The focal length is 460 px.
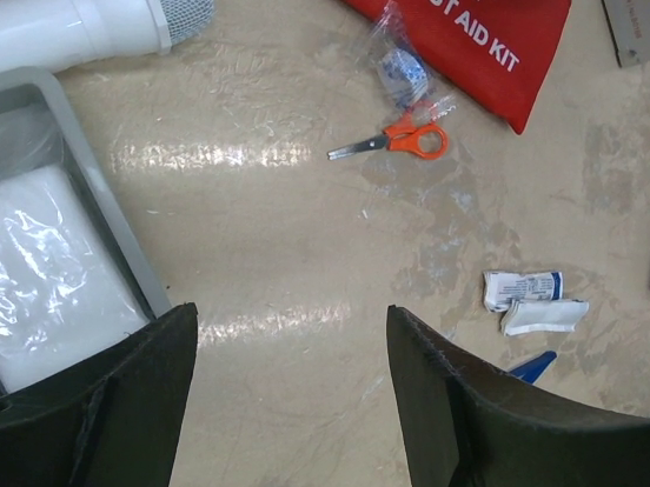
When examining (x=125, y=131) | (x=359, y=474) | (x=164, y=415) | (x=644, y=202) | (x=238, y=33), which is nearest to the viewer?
(x=164, y=415)

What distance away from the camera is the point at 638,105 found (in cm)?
43.2

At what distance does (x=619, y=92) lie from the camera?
41.8 centimetres

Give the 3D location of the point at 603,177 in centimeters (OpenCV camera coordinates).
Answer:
(25.1, -6.0, 41.5)

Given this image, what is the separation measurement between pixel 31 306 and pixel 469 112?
0.303 m

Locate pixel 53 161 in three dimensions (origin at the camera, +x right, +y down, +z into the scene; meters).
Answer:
(-0.127, -0.038, 0.209)

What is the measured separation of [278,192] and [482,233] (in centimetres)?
16.8

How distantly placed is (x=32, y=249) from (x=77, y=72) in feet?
0.308

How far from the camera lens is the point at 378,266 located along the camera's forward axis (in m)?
0.313

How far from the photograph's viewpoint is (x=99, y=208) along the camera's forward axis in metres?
0.215

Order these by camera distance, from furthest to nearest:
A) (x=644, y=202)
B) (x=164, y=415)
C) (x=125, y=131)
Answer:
1. (x=644, y=202)
2. (x=125, y=131)
3. (x=164, y=415)

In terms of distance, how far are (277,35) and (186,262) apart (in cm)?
14.5

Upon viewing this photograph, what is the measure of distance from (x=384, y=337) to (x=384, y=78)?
173 mm

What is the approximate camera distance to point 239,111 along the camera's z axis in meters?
0.265

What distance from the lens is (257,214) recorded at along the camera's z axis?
273 millimetres

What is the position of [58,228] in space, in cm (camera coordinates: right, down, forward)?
(-12.0, -0.7, 20.3)

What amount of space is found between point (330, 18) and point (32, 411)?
0.918 feet

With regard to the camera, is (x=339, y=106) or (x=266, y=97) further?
(x=339, y=106)

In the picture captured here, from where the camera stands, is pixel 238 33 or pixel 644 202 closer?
pixel 238 33

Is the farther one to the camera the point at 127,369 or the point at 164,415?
the point at 164,415

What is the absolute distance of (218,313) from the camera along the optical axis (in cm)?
26.6

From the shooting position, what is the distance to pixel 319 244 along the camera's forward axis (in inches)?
11.52

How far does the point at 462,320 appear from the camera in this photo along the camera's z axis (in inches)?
13.74
